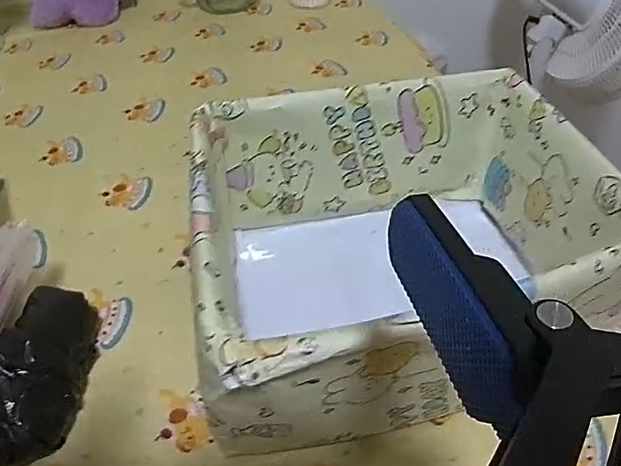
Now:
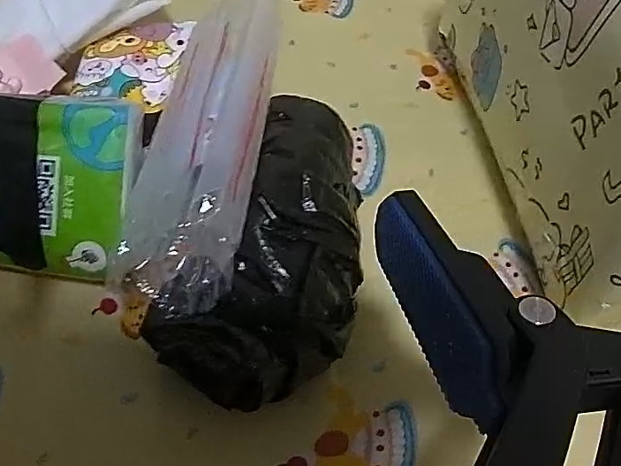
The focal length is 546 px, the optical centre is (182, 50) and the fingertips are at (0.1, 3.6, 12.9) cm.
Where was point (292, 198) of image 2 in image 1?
[17, 354]
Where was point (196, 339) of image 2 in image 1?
out of view
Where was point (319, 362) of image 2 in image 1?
[36, 447]
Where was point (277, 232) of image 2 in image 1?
[5, 372]
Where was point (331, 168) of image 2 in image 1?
[55, 335]
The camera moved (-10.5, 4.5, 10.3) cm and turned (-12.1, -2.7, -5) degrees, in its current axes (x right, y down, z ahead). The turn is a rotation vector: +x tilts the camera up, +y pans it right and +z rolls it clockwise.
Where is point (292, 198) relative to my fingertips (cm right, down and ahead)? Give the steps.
Match in image 1: (17, 354)
Lens distortion: too large to triangulate
Estimated depth ≈ 14.0 cm
Right of the camera = (x − centre x) × depth / focal length = (292 − 182) × 14.0 / 546 = 2.8 cm
Down from the camera = (y − centre y) × depth / focal length = (198 − 50) × 14.0 / 546 = 3.8 cm
Offset = (right, down, depth) − fingertips = (2.8, 3.8, 14.0) − (0.1, 3.6, 12.9) = (2.7, 0.2, 1.1) cm
Would the fingertips close on that exact spot? maybe
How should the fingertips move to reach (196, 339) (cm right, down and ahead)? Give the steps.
Match in image 1: out of view, so can't triangulate
Estimated depth ≈ 12.1 cm
Right of the camera ≈ 0.3 cm
Down from the camera ≈ 7.1 cm
Offset = (right, down, depth) − fingertips = (0.3, 7.1, 12.1) − (0.1, 3.6, 12.9) = (0.2, 3.5, -0.8) cm
Would the fingertips close on that exact spot? no
